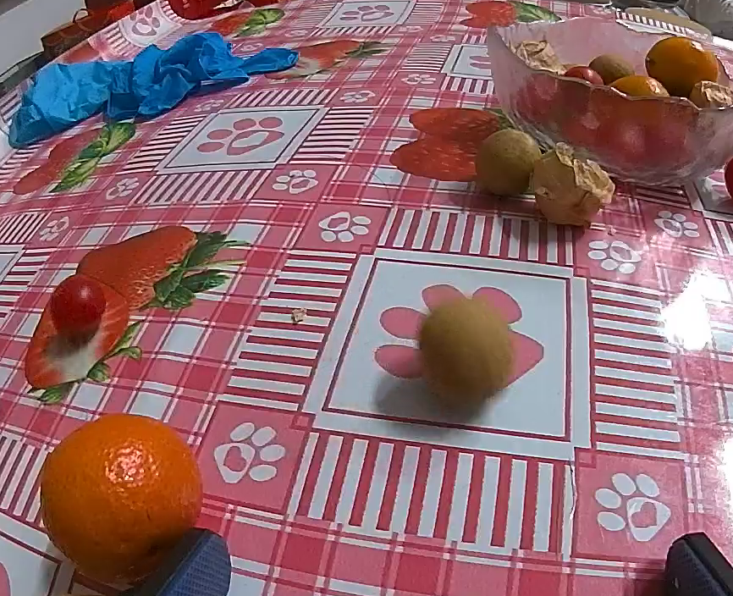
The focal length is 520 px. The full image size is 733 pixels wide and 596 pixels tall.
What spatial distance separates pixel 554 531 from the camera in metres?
0.10

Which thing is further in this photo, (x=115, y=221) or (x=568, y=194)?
(x=115, y=221)

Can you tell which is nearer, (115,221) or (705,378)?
(705,378)

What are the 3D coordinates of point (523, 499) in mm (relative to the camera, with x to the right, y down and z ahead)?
(36, 47, 112)

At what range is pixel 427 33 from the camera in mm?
371

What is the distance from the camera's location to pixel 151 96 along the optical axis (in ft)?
1.04

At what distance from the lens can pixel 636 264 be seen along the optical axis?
165mm

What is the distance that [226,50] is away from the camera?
362mm

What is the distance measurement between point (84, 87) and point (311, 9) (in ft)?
0.73

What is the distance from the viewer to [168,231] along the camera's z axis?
209 millimetres

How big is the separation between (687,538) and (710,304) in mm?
94

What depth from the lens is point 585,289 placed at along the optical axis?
158mm

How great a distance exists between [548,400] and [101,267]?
0.18 metres

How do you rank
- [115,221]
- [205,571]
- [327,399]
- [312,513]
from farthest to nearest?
1. [115,221]
2. [327,399]
3. [312,513]
4. [205,571]

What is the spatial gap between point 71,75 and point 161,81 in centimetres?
11.7

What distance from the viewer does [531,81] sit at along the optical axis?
0.618 ft

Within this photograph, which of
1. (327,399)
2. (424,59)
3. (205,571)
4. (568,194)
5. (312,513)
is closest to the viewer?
(205,571)

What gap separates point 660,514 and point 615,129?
0.461 feet

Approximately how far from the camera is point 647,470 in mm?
112

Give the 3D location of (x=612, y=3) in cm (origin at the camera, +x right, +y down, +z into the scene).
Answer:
(28.9, -39.3, 54.1)

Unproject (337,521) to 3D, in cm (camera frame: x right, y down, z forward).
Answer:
(-0.8, 5.2, 11.4)

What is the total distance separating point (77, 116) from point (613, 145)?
35.8cm

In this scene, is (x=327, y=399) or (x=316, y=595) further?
(x=327, y=399)
